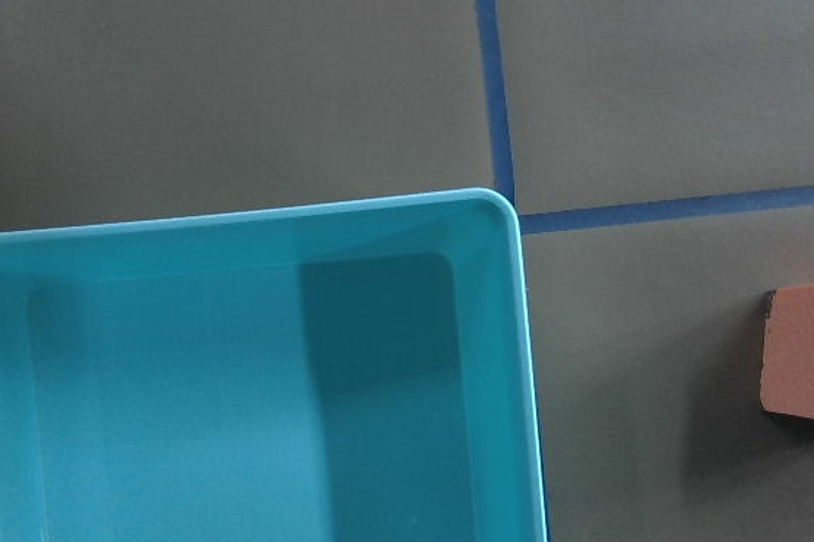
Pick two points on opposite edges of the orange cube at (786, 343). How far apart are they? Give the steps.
Real span ≈ 6.2 cm
Edge pixels: (786, 287), (786, 415)
Span in pixels = 415 - 287 = 128 px
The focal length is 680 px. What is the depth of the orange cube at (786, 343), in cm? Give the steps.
Depth = focal length · real span / span in pixels = 680 · 6.2 / 128 = 32.9 cm
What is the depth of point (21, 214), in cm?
35.2
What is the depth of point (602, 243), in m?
0.346
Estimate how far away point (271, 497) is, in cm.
34.8
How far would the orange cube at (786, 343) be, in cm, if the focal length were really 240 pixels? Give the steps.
Depth = focal length · real span / span in pixels = 240 · 6.2 / 128 = 11.6 cm
